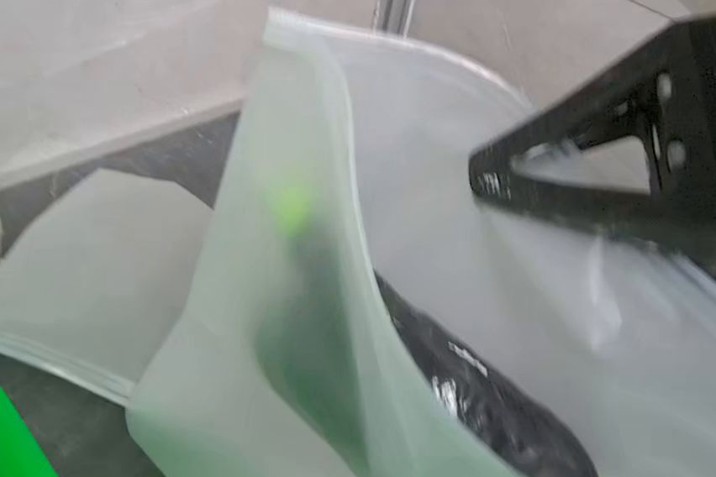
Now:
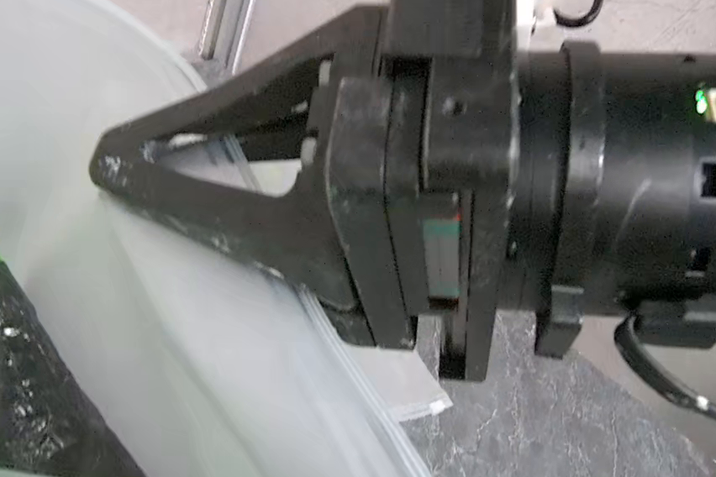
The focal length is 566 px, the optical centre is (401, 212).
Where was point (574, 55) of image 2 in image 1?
moved
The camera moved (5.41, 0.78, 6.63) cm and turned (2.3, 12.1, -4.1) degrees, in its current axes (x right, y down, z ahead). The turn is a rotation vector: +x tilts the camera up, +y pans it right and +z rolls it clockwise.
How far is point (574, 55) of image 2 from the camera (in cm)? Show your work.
In image 1: it moved, so can't triangulate
Depth ~ 11.2 cm
